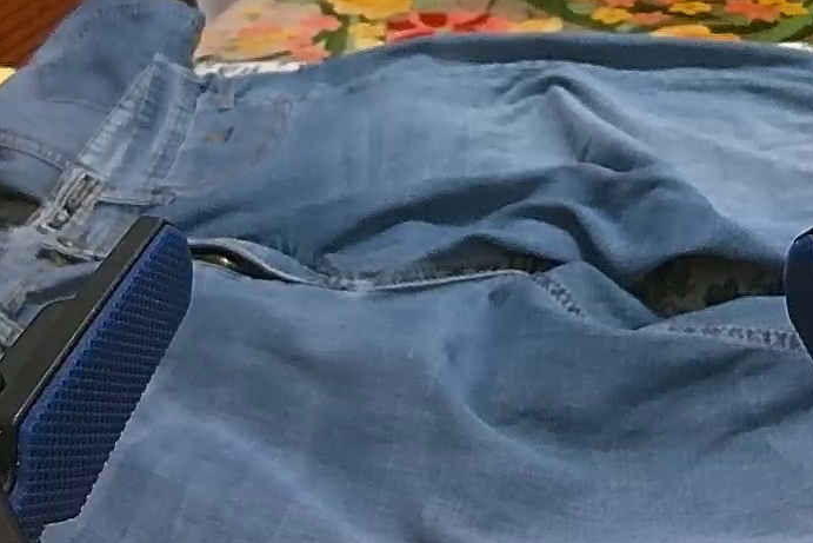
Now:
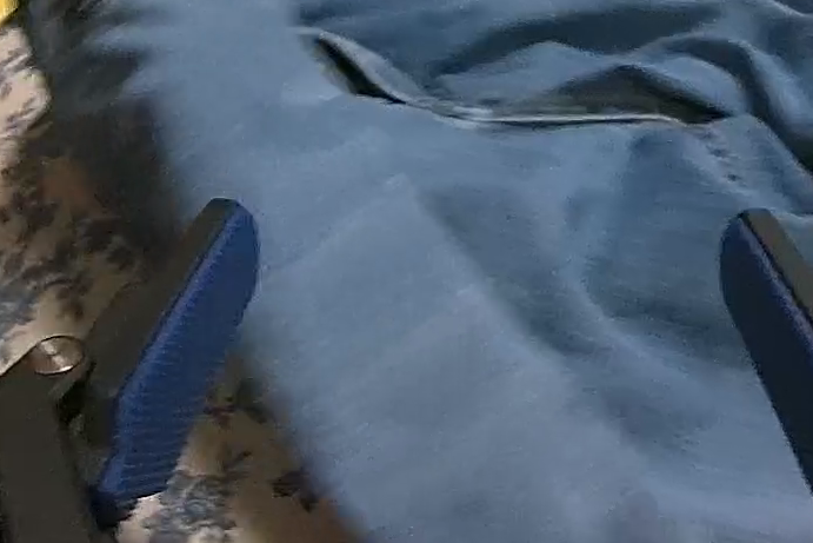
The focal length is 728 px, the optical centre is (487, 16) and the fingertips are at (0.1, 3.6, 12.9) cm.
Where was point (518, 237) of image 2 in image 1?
[409, 374]
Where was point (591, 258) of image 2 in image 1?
[471, 383]
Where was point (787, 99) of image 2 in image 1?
[612, 243]
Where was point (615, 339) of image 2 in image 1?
[501, 439]
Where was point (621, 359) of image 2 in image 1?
[509, 452]
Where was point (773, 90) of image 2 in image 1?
[600, 237]
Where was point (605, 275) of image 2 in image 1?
[484, 393]
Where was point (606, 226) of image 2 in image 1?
[479, 358]
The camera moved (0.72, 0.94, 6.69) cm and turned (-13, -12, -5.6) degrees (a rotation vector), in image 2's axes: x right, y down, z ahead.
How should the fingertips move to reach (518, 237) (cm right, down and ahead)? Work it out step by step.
In image 1: (409, 374)
Lens distortion: too large to triangulate
Depth by eye ≈ 20.8 cm
Right of the camera ≈ 0.9 cm
Down from the camera ≈ 6.5 cm
Offset = (right, down, depth) − fingertips = (0.9, 6.5, 20.8) − (0.1, 3.6, 12.9) = (0.8, 2.9, 7.9) cm
Between the fingers? no
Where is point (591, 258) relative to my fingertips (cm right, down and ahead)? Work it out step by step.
In image 1: (471, 383)
Lens distortion: too large to triangulate
Depth by eye ≈ 20.8 cm
Right of the camera ≈ 3.1 cm
Down from the camera ≈ 7.3 cm
Offset = (right, down, depth) − fingertips = (3.1, 7.3, 20.8) − (0.1, 3.6, 12.9) = (3.0, 3.7, 7.9) cm
Between the fingers? no
